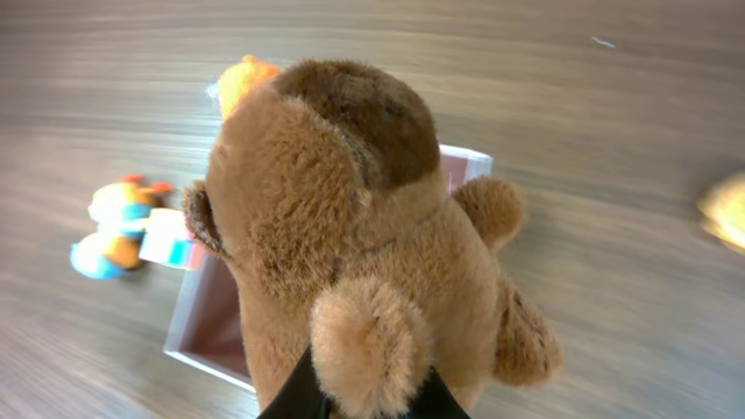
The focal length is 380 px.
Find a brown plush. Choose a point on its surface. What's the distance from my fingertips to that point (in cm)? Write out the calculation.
Where the fingertips would meet: at (368, 346), depth ≈ 9.5 cm
Brown plush: at (355, 251), depth ≈ 7.7 cm
Ahead = object depth - fingertip depth = 7.7 - 9.5 = -1.8 cm
Right of the fingertips ≈ -0.3 cm
Down from the fingertips ≈ -2.6 cm
Distance = sqrt(ahead^2 + right^2 + down^2) = sqrt((-1.8)^2 + (-0.3)^2 + (-2.6)^2) = 3.2 cm
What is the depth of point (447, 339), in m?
0.08
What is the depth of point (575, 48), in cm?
33.1
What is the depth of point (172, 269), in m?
0.41
